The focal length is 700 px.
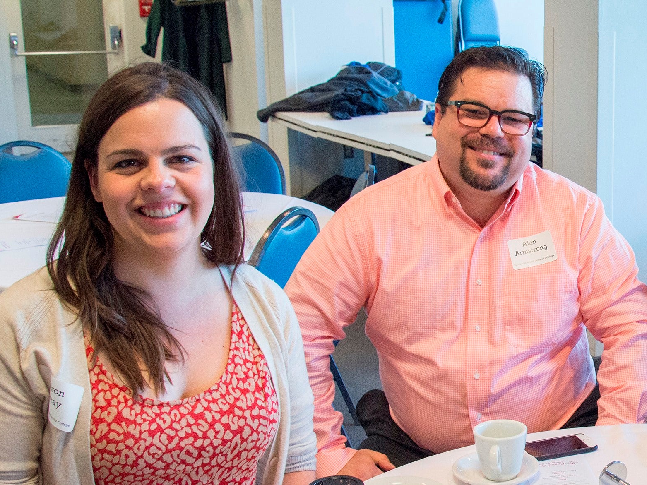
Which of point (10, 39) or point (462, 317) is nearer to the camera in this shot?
point (462, 317)

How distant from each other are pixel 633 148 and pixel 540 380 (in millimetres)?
1430

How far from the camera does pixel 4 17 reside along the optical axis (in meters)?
6.44

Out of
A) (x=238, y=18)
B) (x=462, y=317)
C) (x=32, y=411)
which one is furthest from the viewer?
(x=238, y=18)

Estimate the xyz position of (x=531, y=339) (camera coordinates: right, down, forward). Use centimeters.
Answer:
(46, 21, 156)

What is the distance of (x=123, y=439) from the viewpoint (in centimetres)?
107

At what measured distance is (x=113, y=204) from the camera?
112 centimetres

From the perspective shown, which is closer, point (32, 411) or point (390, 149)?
point (32, 411)

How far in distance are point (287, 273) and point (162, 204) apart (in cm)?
94

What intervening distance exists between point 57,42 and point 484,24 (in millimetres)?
4123

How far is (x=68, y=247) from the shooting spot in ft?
3.86

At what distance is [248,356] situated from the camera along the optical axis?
1.22 meters

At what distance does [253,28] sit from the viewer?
5529 millimetres

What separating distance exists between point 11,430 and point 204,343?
1.08 ft

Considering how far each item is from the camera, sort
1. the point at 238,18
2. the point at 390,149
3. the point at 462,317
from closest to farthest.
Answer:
the point at 462,317 → the point at 390,149 → the point at 238,18

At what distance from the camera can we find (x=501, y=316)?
1.56 m

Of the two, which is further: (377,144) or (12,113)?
(12,113)

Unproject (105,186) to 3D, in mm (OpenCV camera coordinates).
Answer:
(-350, -91, 1123)

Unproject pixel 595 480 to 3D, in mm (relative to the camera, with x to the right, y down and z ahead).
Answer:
(384, 336, 995)

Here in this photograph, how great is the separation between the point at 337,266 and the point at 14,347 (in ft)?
2.49

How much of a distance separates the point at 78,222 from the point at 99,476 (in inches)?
16.3

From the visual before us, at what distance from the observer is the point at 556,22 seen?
2.59 metres

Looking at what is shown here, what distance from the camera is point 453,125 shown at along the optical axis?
1.61 meters
